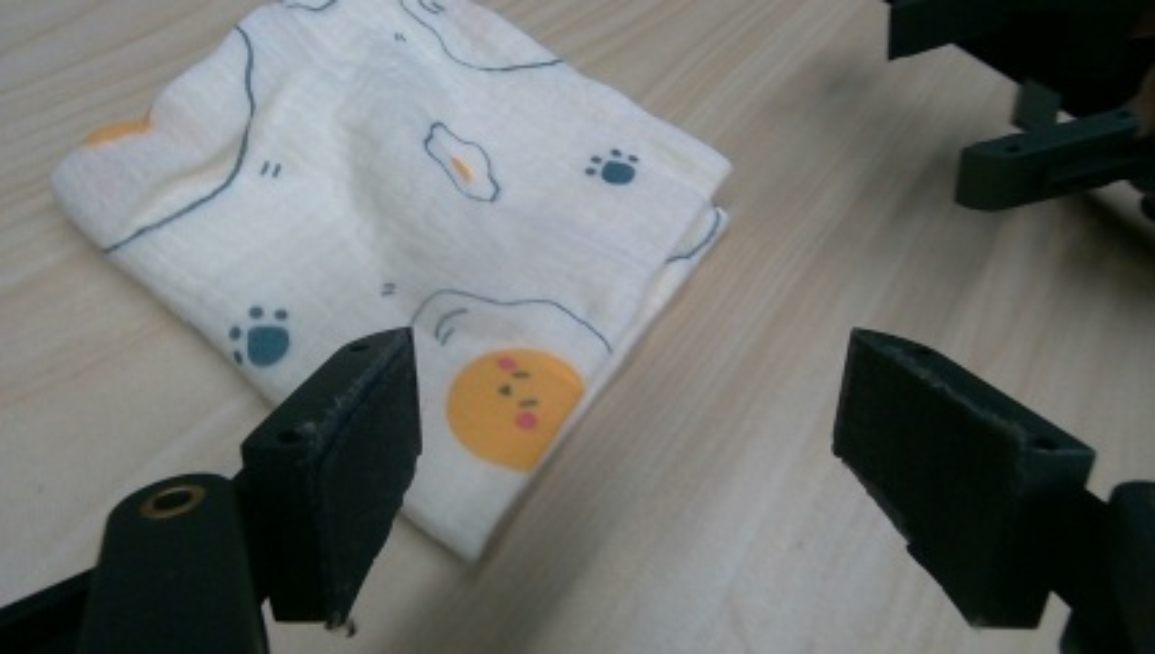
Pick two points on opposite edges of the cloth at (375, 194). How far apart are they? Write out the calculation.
Real span ≈ 14.3 cm
Edge pixels: (201, 63), (610, 371)
Span in pixels = √((610 - 201)² + (371 - 63)²) = 512 px
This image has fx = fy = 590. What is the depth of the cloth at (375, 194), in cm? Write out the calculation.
Depth = focal length × real span / span in pixels = 590 × 14.3 / 512 = 16.5 cm
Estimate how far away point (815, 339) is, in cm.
19.6
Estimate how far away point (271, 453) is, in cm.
6.4
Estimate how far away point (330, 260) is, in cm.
15.9
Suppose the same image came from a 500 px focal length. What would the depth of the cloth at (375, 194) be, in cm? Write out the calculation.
Depth = focal length × real span / span in pixels = 500 × 14.3 / 512 = 14.0 cm
